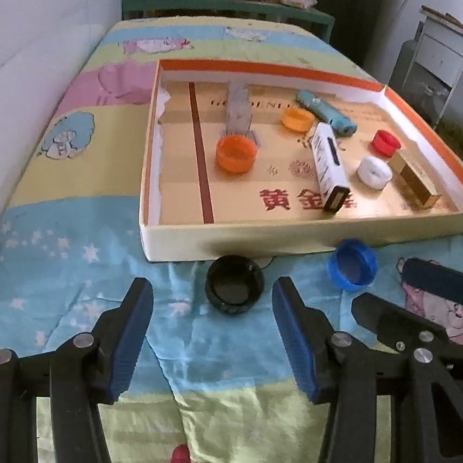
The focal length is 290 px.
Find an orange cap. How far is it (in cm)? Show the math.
Location: (235, 151)
Endpoints: (216, 150), (255, 157)
Size in the image = √((255 - 216)² + (157 - 150)²) = 40 px
Actual size ≈ 2.9 cm
Distance = focal length · actual size / size in the image = 290 · 2.9 / 40 = 21.0 cm
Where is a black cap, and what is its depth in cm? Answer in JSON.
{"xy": [235, 282], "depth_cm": 14.7}
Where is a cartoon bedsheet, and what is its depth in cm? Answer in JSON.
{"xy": [213, 414], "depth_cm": 10.7}
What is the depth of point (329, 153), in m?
0.197
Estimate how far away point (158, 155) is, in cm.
21.3
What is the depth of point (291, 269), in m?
0.162
